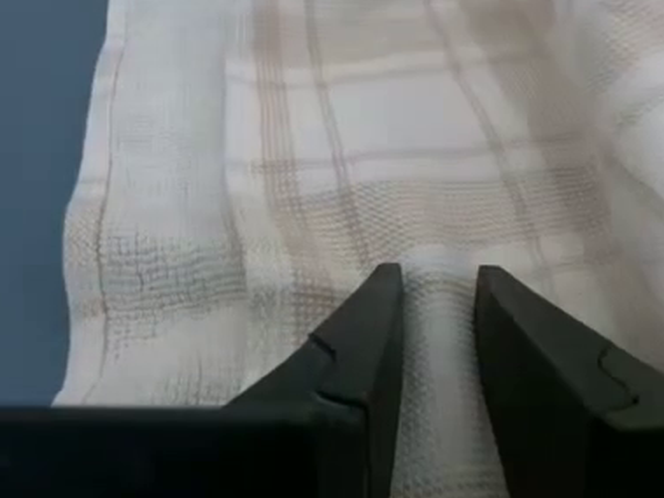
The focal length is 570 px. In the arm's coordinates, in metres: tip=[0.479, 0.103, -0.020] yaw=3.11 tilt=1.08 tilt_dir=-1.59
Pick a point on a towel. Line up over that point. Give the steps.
Towel: pixel (433, 291)
Where the gripper would land: (444, 287)
Offset right in the image ≈ -0.002 m
Offset up in the image ≈ -0.002 m
Image right, in the arm's axes = (cos(yaw), sin(yaw)) = (cos(3.11), sin(3.11)) = (-1.000, 0.032)
Image up, in the arm's axes = (-sin(yaw), cos(yaw)) = (-0.032, -1.000)
Move = offset right · image right + offset up · image up = -0.002 · (-1.000, 0.032) + (-0.002) · (-0.032, -1.000) = (0.002, 0.002) m
Goal = tip + move = (0.479, 0.103) + (0.002, 0.002) = (0.481, 0.105) m
Distance to move = √(0.002² + 0.002²) = 0.003 m
Lined up to begin with (within 0.02 m)? 0.003 < 0.02, so yes
